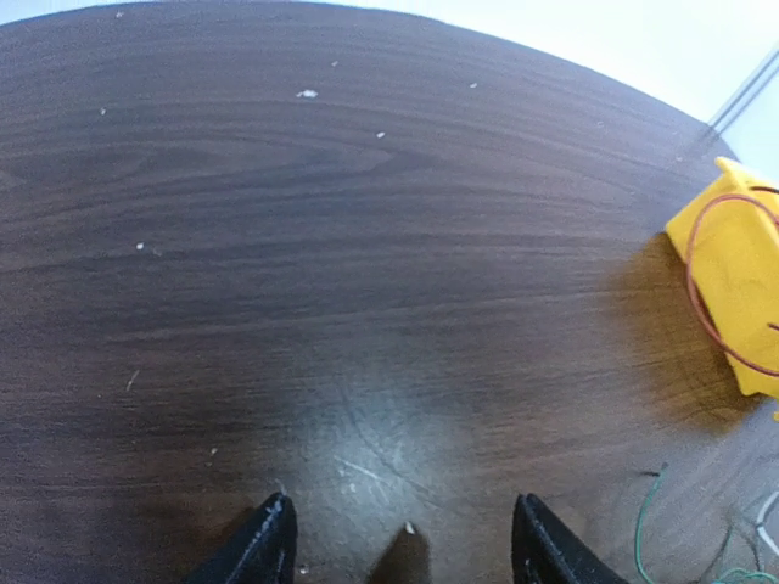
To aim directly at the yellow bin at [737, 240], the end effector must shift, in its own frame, up.
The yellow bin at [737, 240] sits 10.9 inches from the gripper's fingertips.
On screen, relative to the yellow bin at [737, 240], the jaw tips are lower.
